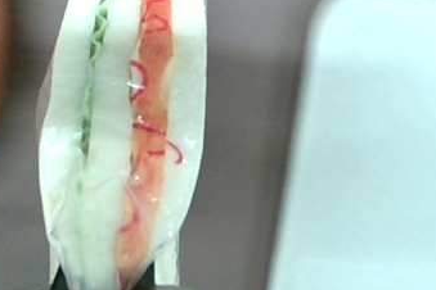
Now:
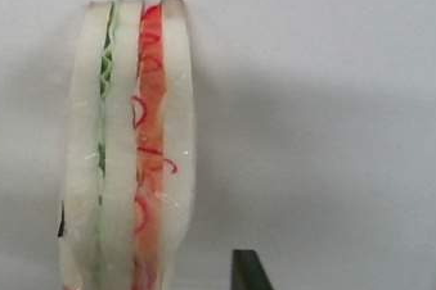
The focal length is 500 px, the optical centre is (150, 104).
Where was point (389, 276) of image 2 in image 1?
out of view
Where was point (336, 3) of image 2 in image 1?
out of view
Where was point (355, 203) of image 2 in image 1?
out of view
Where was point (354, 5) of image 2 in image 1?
out of view
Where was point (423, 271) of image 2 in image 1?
out of view
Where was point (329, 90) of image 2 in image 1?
out of view
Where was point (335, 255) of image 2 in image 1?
out of view
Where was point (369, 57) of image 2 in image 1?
out of view
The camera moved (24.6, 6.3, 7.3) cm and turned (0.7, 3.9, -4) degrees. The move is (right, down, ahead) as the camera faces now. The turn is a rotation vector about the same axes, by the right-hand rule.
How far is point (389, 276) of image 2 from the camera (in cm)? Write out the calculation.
Match in image 1: out of view, so can't triangulate
Estimated depth: about 28.5 cm
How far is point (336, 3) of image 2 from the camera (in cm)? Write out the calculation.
Match in image 1: out of view, so can't triangulate
Estimated depth: about 24.6 cm
